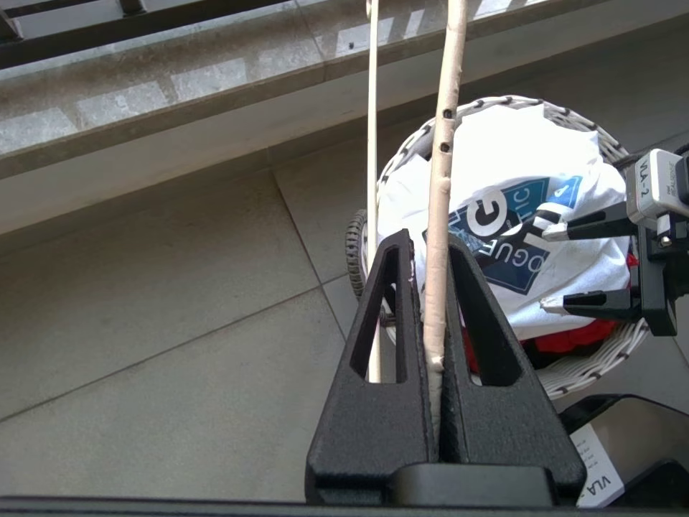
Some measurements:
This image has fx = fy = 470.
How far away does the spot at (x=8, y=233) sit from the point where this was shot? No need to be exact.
It's about 73 centimetres away.
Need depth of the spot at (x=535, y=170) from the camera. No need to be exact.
The spot at (x=535, y=170) sits about 45 centimetres away.
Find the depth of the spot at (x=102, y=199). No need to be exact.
75 centimetres.
